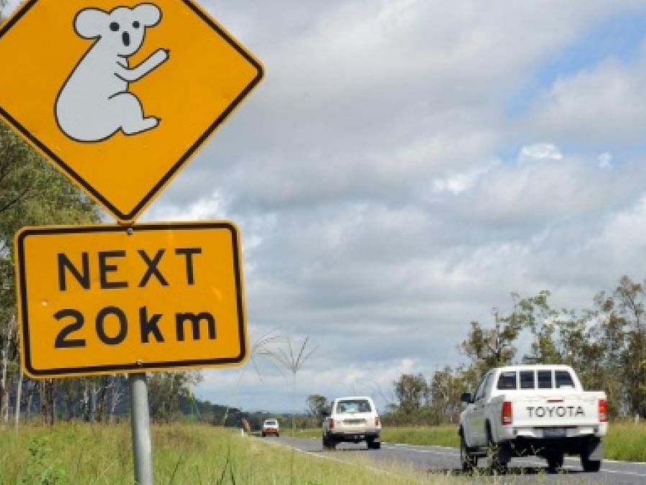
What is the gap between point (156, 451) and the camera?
12.3m

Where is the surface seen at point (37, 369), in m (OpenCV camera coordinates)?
(-1.00, 0.44, 4.35)

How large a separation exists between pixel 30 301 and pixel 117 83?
82 centimetres

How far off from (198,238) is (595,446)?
16759 millimetres

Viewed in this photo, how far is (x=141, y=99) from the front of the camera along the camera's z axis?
4.42 meters

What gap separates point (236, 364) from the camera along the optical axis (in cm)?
442

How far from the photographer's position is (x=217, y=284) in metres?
4.44

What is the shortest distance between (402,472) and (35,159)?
2575 centimetres

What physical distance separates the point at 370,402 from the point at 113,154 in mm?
34771

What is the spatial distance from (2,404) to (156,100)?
5503 cm

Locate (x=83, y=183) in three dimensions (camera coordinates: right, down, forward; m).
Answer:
(-0.84, -0.21, 4.40)

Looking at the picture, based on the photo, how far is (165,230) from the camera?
443cm

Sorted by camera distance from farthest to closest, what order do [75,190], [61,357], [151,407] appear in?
[75,190] → [151,407] → [61,357]

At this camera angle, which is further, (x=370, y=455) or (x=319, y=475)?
(x=370, y=455)

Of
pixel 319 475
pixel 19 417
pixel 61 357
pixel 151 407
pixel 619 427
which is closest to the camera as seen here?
pixel 61 357

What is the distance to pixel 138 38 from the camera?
447 centimetres

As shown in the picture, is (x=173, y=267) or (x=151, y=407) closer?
(x=173, y=267)

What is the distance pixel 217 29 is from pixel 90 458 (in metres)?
5.94

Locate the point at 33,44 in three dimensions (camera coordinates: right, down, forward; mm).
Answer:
(-1048, -714, 4513)

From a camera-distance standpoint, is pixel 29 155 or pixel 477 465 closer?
pixel 477 465

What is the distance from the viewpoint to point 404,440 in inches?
1982

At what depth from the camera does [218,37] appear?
457cm

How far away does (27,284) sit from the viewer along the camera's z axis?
4.37m
